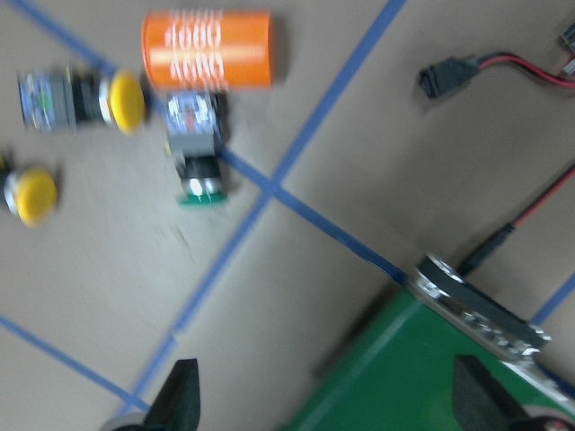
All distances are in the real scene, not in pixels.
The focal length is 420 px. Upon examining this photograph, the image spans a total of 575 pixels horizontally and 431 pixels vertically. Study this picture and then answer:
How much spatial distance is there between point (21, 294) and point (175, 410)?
0.32m

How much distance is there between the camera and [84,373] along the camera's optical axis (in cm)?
38.2

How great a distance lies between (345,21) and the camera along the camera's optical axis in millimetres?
291

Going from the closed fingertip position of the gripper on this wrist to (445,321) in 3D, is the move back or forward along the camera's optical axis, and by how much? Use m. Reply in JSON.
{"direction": "forward", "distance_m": 0.109}

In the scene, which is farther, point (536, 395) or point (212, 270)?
point (212, 270)

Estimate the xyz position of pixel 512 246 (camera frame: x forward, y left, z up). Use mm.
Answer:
(328, -175, -23)

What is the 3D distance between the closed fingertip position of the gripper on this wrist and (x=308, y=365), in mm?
216

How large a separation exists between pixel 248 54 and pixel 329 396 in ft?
0.77

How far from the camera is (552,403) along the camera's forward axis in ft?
0.92

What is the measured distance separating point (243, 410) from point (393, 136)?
0.28m

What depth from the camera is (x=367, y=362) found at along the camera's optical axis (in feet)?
0.92

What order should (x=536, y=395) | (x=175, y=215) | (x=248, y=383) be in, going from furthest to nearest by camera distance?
(x=248, y=383)
(x=175, y=215)
(x=536, y=395)

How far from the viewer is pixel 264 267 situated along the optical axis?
34.4cm

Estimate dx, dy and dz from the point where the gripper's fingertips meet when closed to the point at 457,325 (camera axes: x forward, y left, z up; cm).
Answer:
(11.0, -9.6, -1.3)

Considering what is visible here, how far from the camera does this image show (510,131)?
0.999 ft

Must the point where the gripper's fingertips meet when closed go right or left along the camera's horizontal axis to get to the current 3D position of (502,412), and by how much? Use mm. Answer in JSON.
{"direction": "right", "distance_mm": 44}

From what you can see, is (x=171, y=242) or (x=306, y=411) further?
(x=171, y=242)

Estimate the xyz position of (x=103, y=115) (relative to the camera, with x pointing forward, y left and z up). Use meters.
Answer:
(0.288, 0.129, 0.070)

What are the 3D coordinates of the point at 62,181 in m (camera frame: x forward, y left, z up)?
(0.334, 0.182, 0.028)

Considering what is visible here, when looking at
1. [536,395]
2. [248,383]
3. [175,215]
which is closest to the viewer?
[536,395]

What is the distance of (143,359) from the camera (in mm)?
374

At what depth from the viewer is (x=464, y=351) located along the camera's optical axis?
274 mm

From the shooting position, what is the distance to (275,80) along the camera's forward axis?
1.003 ft

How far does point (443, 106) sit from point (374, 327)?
0.544ft

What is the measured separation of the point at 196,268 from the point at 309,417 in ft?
0.47

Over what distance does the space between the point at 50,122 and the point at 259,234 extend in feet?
0.56

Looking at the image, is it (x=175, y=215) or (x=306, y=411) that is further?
(x=175, y=215)
